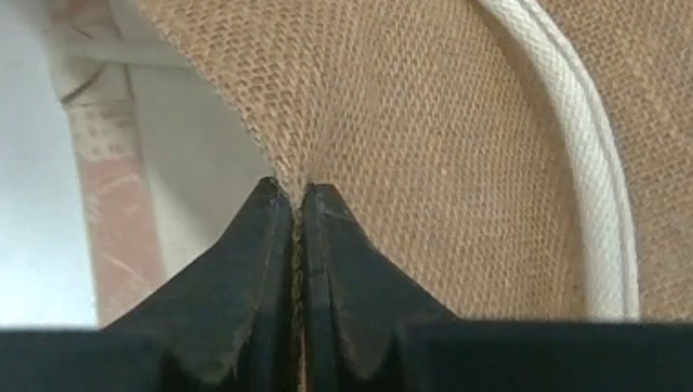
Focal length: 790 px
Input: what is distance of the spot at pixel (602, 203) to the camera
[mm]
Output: 222
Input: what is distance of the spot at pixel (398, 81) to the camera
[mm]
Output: 203
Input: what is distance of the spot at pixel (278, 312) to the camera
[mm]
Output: 90
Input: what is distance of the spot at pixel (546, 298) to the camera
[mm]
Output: 219
